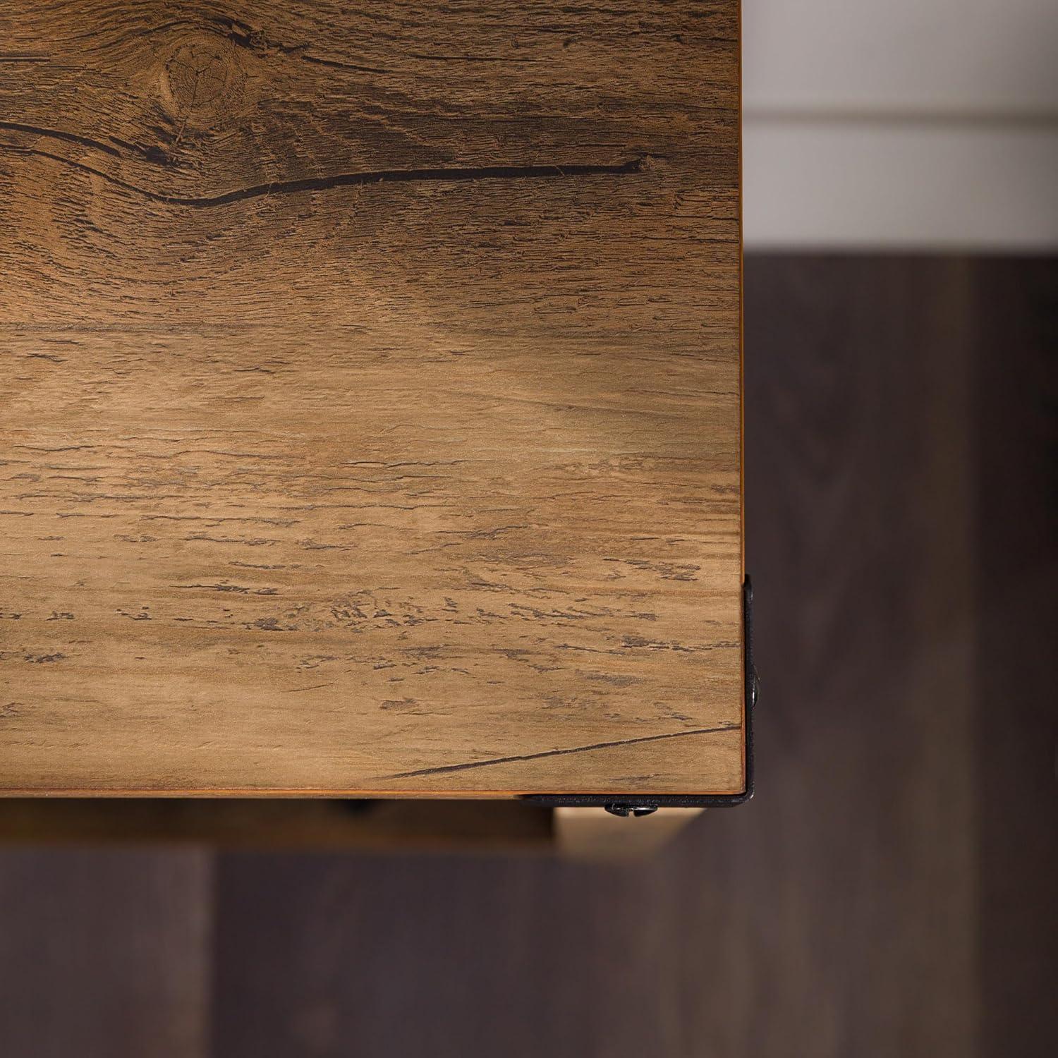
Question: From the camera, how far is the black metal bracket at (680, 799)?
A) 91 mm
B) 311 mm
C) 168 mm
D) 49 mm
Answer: B)

